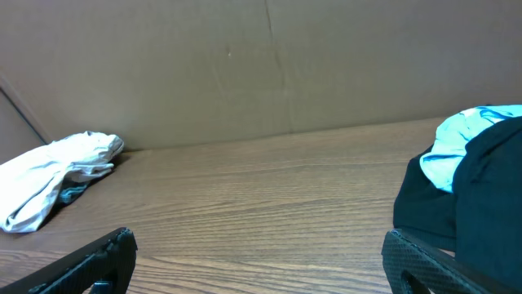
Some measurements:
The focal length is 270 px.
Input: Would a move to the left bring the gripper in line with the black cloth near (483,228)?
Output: No
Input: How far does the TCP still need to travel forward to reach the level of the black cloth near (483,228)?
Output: Approximately 14 cm
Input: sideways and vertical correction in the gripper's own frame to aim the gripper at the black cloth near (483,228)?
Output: Right 23 cm, down 12 cm
